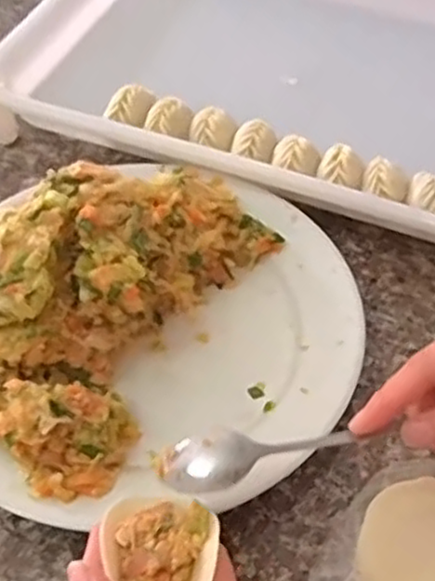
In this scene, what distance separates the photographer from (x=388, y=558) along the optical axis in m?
0.327

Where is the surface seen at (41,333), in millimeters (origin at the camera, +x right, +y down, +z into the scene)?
(-85, 24, 363)

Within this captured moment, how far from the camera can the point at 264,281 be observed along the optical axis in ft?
1.448

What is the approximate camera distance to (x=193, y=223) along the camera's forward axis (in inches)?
16.46

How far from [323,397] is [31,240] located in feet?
0.534

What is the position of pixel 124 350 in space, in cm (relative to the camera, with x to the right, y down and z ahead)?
(-5.1, 3.6, 41.0)

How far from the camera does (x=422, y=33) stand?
0.603 metres

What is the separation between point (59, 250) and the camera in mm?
366

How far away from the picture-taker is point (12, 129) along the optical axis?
551 millimetres

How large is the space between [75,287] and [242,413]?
4.16 inches

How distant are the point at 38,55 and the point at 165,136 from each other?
0.496 ft

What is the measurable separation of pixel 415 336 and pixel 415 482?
0.351ft

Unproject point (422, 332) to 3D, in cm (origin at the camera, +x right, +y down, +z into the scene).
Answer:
(12.5, 2.7, 42.7)

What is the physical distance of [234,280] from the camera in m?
0.441

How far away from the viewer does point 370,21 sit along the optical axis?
617 mm

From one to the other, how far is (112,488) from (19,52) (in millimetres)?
349

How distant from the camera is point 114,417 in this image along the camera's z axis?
0.369m

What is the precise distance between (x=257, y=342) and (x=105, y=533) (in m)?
0.149
